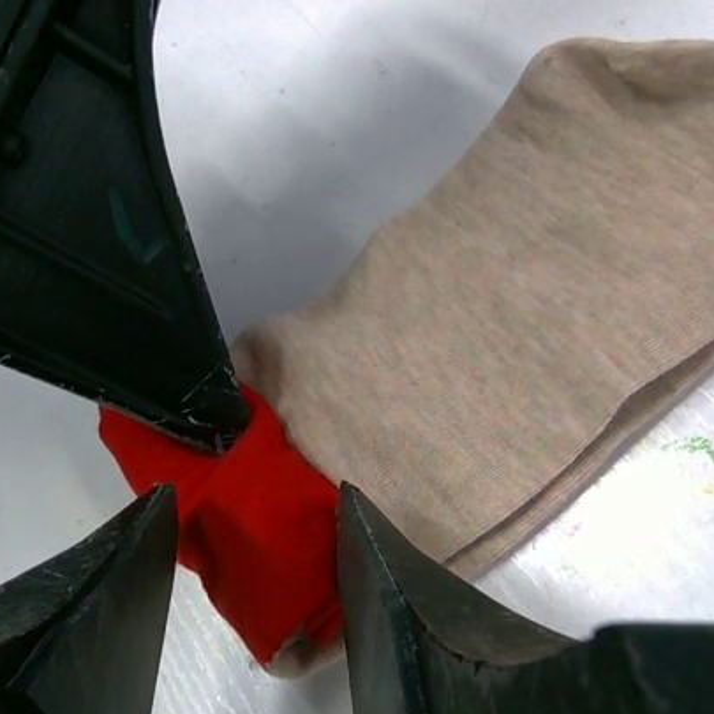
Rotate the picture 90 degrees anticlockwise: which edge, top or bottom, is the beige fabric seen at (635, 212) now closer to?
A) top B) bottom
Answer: A)
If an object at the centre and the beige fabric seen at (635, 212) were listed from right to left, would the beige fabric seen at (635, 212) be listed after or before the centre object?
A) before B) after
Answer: A)
